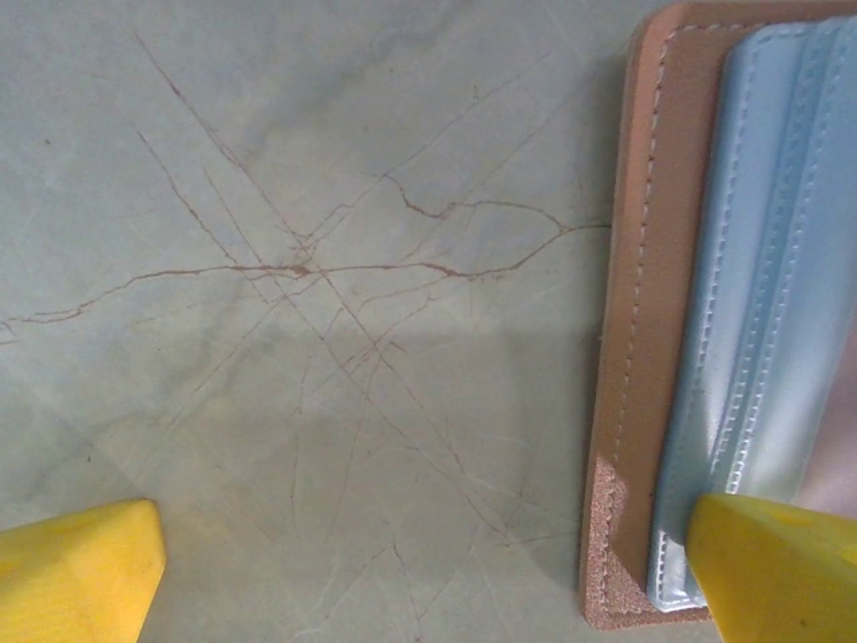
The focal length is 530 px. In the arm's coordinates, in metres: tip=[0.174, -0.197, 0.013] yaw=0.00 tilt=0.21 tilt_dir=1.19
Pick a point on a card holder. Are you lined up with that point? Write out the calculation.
Card holder: at (774, 284)
Going straight down, the gripper lands at: (424, 517)
Offset right in the image: about 0.047 m
Offset up in the image: about 0.044 m
Image right, in the arm's axes = (cos(yaw), sin(yaw)) = (cos(0.00), sin(0.00)) = (1.000, 0.000)
Image up, in the arm's axes = (-sin(yaw), cos(yaw)) = (0.000, 1.000)
Move = offset right * image right + offset up * image up = 0.047 * (1.000, 0.000) + 0.044 * (0.000, 1.000) = (0.047, 0.044) m
Target = tip + move = (0.174, -0.197) + (0.047, 0.044) = (0.221, -0.153) m
Distance to move = sqrt(0.047^2 + 0.044^2) = 0.064 m
Lined up (within 0.02 m)? 0.064 >= 0.02, so no
